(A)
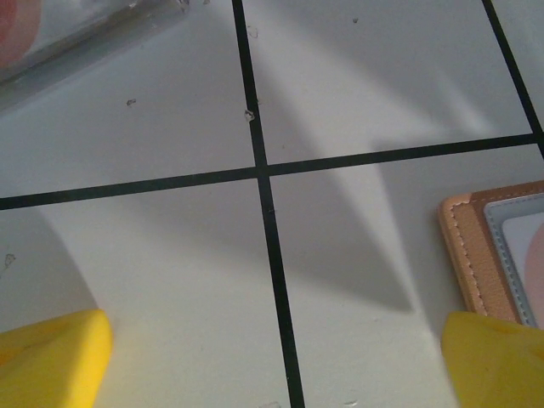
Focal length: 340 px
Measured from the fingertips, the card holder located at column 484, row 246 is 2.7 in away.
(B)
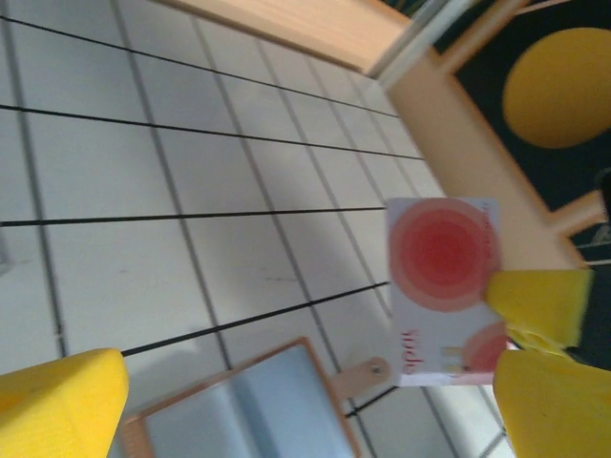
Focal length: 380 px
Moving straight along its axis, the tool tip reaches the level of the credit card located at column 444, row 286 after 2.9 in.
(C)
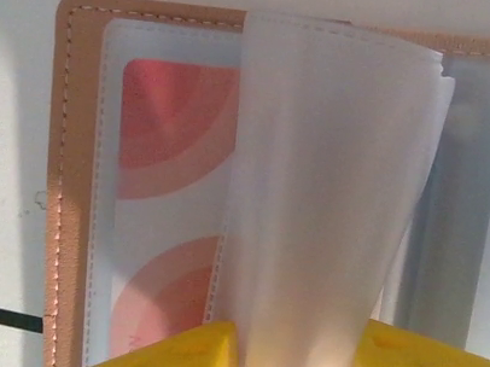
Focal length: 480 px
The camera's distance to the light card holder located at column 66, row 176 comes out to 4.1 in.
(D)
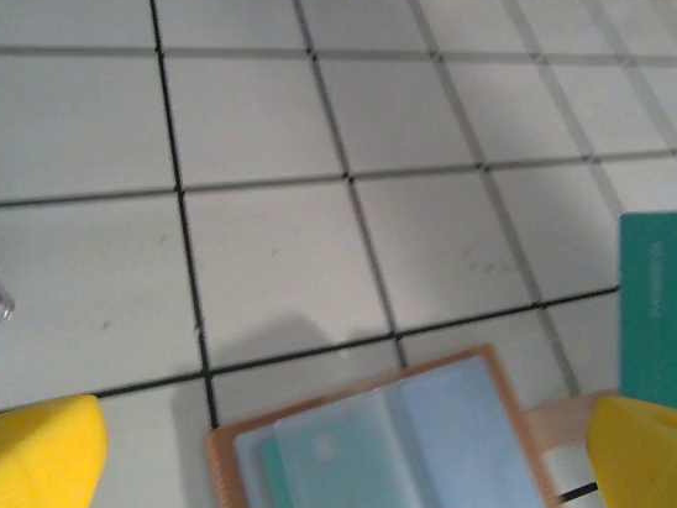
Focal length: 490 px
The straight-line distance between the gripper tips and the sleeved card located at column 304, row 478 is 5.6 in.
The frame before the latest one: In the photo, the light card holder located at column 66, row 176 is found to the left of the gripper.
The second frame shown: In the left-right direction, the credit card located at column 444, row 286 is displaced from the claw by 2.4 in to the right.
